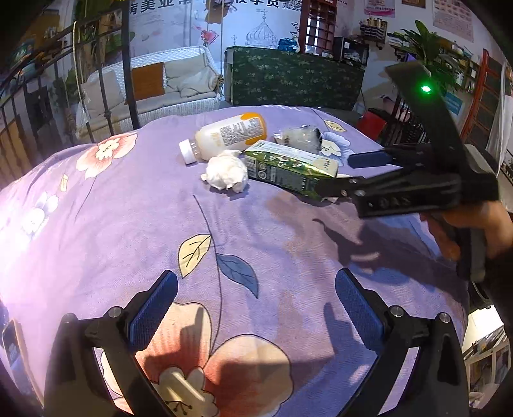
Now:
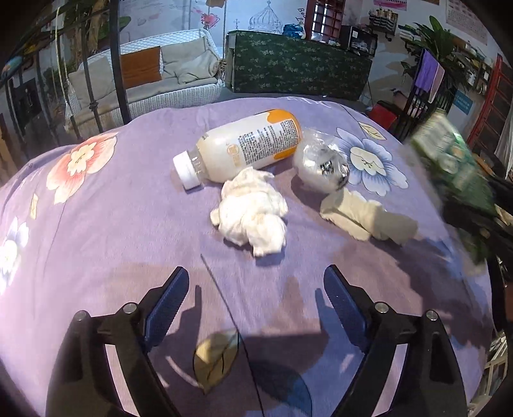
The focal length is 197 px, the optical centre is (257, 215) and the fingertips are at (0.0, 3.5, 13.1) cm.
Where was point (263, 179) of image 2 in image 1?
[235, 154]
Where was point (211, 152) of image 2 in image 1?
[203, 138]
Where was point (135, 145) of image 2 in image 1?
[151, 139]
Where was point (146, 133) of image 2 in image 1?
[159, 131]
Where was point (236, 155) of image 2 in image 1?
[218, 140]
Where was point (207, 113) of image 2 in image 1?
[204, 118]
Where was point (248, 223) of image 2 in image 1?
[223, 172]
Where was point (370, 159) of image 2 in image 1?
[328, 145]
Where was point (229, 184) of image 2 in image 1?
[213, 158]
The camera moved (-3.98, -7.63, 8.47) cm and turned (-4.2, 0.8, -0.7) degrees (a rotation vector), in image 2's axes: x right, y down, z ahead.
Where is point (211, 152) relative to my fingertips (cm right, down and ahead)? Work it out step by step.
In image 1: (203, 138)
Lens distortion: too large to triangulate
Estimated depth ≈ 18.3 cm
Right of the camera ≈ -4.5 cm
Down from the camera ≈ -6.2 cm
Offset = (right, down, depth) - fingertips = (-4.5, -6.2, 18.3) - (0.0, 3.5, 13.1) = (-4.5, -9.7, 5.2) cm
Between the fingers? no
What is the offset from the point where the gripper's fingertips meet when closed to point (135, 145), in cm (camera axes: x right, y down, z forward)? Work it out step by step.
In image 1: (151, 139)
Lens distortion: too large to triangulate
Estimated depth ≈ 22.4 cm
Right of the camera ≈ -17.1 cm
Down from the camera ≈ -9.8 cm
Offset = (right, down, depth) - fingertips = (-17.1, -9.8, 22.4) - (0.0, 3.5, 13.1) = (-17.1, -13.3, 9.3) cm
Between the fingers? no
